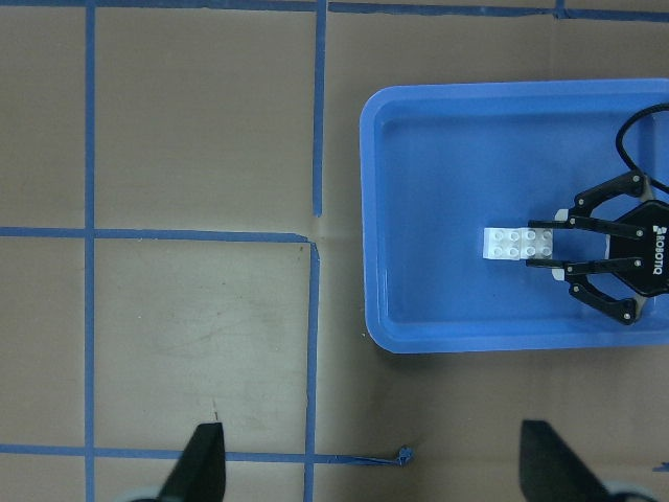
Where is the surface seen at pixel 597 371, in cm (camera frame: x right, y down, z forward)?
(28.0, 12.8, 52.1)

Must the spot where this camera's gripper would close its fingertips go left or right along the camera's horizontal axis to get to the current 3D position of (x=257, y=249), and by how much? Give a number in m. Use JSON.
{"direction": "left", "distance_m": 0.097}

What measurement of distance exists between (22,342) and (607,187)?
0.613m

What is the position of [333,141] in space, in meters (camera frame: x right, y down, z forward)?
(-0.003, -0.117, 0.511)

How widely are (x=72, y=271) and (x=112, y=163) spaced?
0.124 m

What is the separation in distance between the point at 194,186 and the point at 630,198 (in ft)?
1.511

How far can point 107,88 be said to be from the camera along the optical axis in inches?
20.07

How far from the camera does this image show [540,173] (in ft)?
1.672

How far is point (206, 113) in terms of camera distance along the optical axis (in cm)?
51.1

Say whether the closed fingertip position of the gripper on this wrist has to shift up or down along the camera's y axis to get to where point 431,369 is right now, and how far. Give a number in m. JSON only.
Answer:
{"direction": "down", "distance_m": 0.068}

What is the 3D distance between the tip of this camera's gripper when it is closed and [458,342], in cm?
35.2

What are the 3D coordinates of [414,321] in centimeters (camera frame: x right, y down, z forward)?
(8.3, 7.3, 51.9)

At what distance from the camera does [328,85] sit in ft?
1.666

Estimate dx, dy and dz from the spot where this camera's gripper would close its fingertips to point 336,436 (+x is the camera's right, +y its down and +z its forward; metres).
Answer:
(-0.014, 0.142, 0.368)

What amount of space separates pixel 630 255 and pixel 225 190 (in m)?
0.391

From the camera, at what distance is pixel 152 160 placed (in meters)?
0.514

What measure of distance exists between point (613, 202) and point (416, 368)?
0.892 feet

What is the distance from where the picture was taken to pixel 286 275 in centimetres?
51.9

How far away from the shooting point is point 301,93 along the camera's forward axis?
50.8cm

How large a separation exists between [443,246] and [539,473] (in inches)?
15.53

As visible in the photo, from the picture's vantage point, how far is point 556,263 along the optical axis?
1.521ft

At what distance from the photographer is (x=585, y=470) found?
0.115 m
